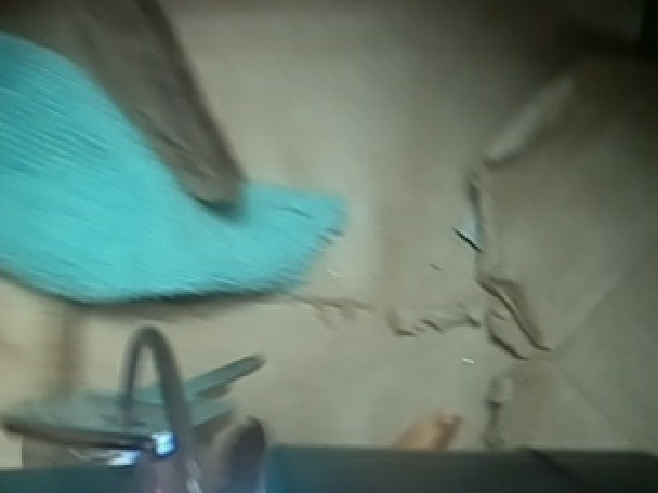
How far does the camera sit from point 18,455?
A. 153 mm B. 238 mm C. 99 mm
A. 153 mm
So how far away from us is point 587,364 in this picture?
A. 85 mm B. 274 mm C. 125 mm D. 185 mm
D. 185 mm
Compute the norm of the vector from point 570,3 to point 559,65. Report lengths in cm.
1.6 cm.
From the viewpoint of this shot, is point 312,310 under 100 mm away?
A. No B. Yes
A. No
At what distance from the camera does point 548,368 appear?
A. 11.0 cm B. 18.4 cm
B. 18.4 cm
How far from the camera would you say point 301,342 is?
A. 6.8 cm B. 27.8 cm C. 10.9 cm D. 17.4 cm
D. 17.4 cm
